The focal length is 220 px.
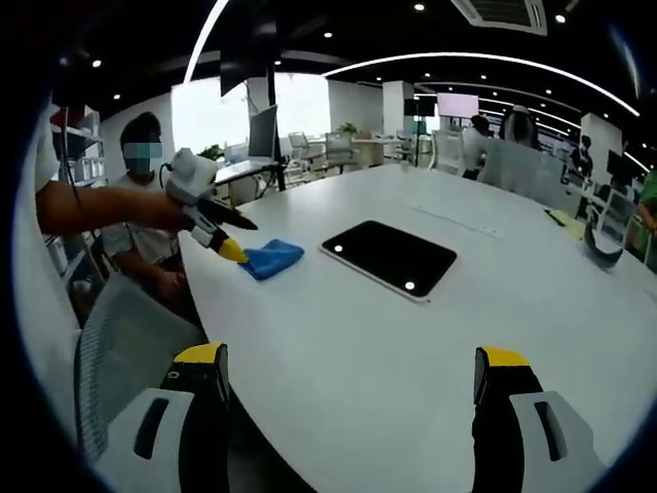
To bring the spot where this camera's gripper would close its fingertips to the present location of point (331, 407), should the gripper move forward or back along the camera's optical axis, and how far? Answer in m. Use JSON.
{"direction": "forward", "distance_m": 0.043}

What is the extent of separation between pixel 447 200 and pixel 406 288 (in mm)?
474

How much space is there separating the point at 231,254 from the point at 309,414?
0.760 feet

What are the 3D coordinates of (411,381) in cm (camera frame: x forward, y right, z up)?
(18.7, 7.3, -13.6)

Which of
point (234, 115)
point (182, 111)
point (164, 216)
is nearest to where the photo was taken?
point (164, 216)

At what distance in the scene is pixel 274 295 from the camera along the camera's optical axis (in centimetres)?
31.5

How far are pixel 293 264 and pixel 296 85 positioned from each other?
5280mm

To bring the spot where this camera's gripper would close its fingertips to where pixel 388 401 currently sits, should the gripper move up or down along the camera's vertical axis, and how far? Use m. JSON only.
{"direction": "down", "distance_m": 0.092}

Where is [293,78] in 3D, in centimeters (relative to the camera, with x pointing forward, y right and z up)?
(373.3, -109.8, 396.8)

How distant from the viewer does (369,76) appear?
14.826 feet

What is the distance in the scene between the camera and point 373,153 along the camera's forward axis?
420.3cm

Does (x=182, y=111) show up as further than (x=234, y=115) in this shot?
No

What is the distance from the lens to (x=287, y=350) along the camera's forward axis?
23.0 cm

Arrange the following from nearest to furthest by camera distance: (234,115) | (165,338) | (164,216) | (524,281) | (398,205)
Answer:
(165,338) < (164,216) < (524,281) < (398,205) < (234,115)

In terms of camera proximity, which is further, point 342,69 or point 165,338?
point 342,69

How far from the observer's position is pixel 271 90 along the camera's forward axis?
76.1 cm

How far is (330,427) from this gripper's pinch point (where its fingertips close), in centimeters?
11.3

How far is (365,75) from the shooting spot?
4.466 m

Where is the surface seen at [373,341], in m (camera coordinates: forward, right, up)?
(0.238, 0.038, -0.107)

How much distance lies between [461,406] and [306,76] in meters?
5.796

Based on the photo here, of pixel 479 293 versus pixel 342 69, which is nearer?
pixel 479 293

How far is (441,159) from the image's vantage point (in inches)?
79.41

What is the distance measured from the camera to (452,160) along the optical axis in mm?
2003

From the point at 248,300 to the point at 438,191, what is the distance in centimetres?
72.5

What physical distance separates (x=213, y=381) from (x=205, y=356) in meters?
0.019

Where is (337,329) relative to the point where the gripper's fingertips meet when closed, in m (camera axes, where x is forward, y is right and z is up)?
(0.129, -0.016, -0.042)

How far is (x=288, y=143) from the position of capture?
4.098 m
